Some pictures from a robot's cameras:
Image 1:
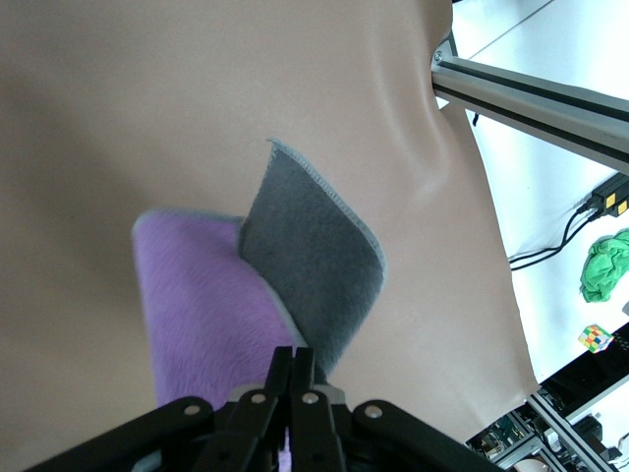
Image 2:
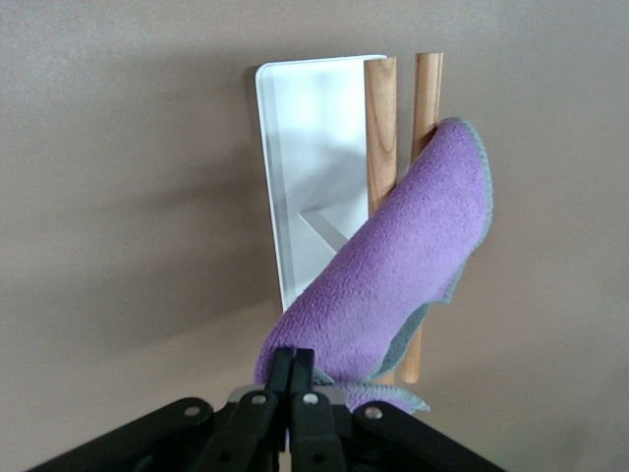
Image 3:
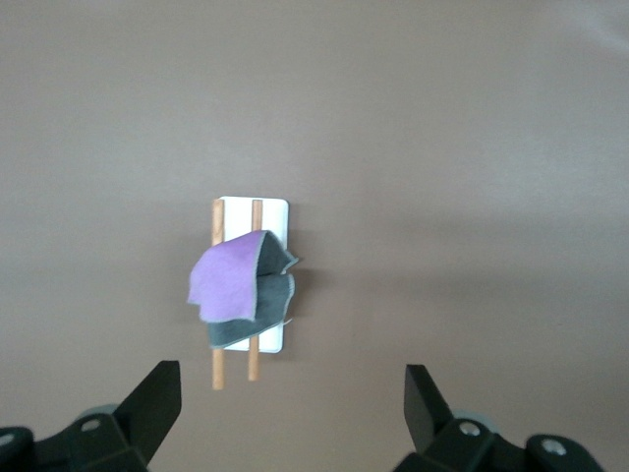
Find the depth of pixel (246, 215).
I'd estimate 57.8 centimeters.
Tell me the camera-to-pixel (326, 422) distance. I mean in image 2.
Around 10.5 centimeters.
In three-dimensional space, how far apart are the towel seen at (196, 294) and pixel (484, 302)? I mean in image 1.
~79.5 centimeters
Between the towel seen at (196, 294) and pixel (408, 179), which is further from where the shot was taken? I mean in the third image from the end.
I think pixel (408, 179).
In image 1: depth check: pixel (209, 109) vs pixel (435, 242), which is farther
Pixel (435, 242), it's more distant.
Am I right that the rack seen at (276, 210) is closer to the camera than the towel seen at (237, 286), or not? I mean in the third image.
Nope
